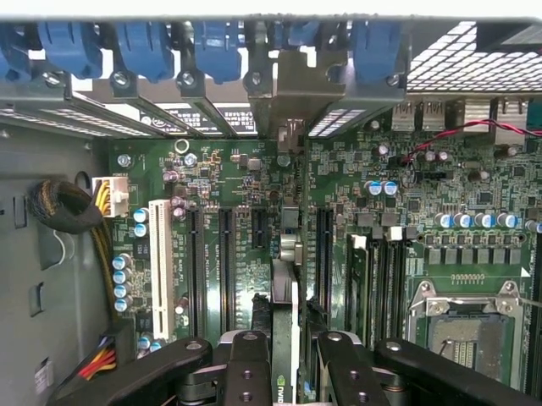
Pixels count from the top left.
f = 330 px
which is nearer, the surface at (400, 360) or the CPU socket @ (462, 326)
It looks like the surface at (400, 360) is nearer.
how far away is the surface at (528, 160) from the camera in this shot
About 21.0 centimeters from the camera.
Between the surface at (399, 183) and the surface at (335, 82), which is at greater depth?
The farther one is the surface at (399, 183).
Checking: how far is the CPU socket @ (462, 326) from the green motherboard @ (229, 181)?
That's roughly 17.9 centimeters.
